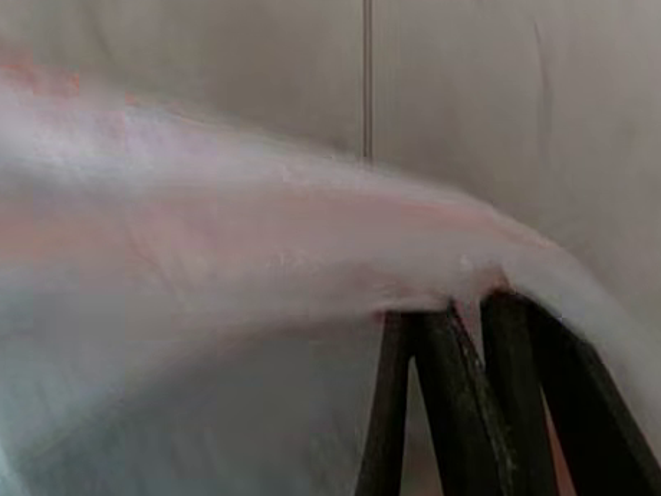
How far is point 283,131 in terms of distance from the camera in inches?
14.14

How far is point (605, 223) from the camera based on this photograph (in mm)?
321

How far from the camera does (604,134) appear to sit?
31.5 centimetres

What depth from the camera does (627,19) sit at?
11.97 inches

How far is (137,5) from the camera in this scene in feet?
1.220

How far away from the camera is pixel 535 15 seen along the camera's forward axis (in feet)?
1.033

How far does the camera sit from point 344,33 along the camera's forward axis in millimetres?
343

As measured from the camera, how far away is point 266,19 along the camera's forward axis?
1.159 ft
